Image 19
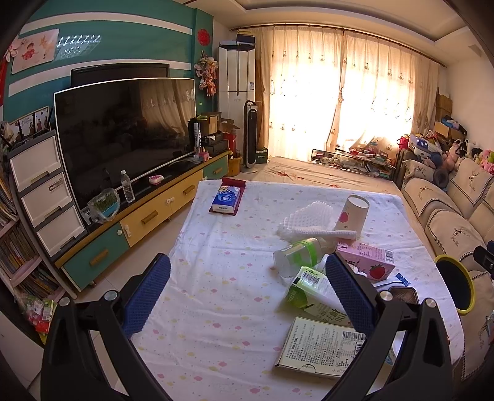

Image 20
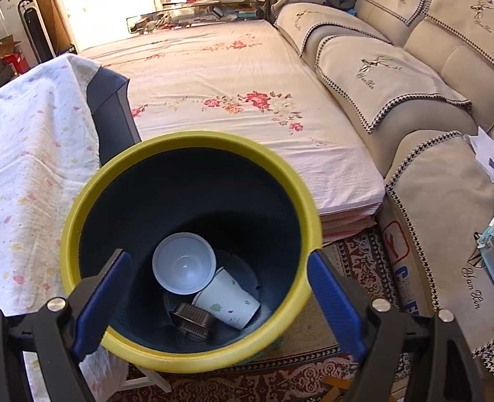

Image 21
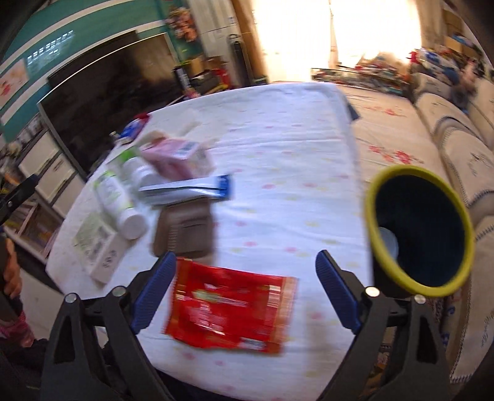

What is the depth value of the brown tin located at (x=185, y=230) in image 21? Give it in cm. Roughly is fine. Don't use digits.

Twenty centimetres

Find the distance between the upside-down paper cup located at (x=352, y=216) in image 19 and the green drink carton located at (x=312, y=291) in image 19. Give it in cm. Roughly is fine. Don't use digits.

Twenty-two centimetres

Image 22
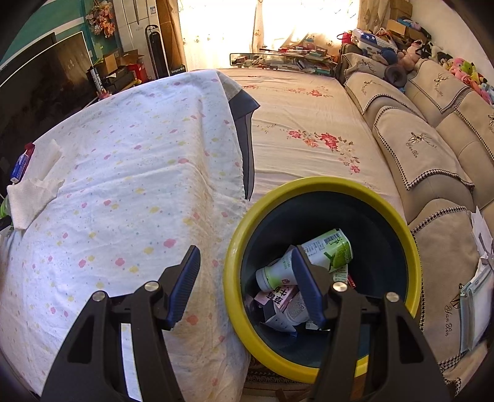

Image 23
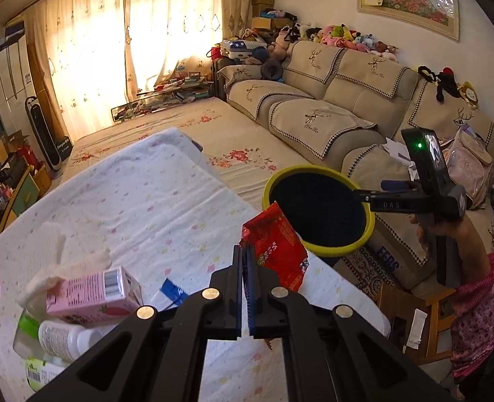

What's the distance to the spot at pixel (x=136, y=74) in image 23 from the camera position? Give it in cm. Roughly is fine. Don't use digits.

One hundred ninety-five centimetres

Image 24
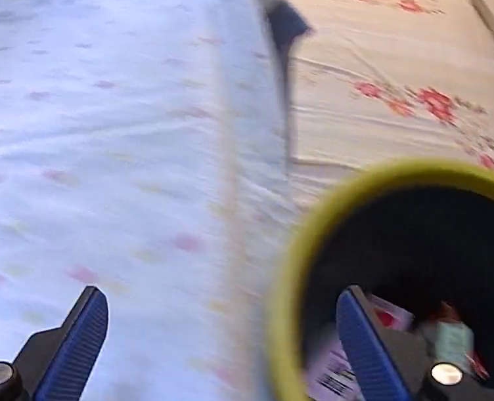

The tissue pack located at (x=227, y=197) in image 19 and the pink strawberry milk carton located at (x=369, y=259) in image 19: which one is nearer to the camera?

The pink strawberry milk carton

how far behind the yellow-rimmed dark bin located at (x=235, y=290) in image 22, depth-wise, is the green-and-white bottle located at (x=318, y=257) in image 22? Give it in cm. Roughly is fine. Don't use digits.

Nine centimetres

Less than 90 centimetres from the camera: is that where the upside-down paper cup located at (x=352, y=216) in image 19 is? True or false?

True

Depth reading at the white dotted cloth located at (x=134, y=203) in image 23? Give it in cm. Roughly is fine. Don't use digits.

Thirty-one centimetres

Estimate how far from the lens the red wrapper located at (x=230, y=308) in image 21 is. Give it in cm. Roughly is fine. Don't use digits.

Thirteen centimetres

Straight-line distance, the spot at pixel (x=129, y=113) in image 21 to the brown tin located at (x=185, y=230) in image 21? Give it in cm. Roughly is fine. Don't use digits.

One hundred seventy-nine centimetres

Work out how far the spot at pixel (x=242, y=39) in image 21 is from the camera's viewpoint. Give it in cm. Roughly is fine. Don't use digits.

One hundred seventy-six centimetres

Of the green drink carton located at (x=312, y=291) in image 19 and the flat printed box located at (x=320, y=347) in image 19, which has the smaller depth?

The flat printed box

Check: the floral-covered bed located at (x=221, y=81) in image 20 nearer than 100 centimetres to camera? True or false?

False

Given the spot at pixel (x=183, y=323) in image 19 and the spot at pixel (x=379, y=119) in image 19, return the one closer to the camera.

The spot at pixel (x=183, y=323) in image 19

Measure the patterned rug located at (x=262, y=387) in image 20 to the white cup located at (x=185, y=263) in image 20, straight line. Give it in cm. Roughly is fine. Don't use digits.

Fifty-seven centimetres

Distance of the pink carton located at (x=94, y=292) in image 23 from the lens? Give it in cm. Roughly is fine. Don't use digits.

Fifteen centimetres

